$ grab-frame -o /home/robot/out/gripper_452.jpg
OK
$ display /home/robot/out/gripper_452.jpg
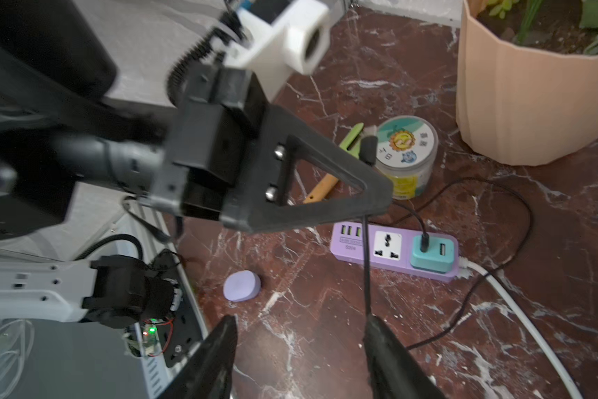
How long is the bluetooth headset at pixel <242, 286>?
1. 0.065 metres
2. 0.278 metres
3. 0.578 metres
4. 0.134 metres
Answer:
1
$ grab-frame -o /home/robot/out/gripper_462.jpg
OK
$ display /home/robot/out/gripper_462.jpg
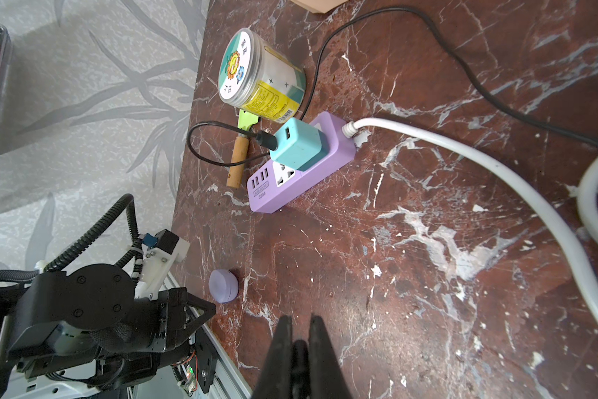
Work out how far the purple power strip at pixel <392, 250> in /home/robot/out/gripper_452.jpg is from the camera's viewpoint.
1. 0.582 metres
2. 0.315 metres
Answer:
2
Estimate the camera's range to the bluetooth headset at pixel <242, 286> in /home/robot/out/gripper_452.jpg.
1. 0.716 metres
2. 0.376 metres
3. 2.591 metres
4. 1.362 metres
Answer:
2
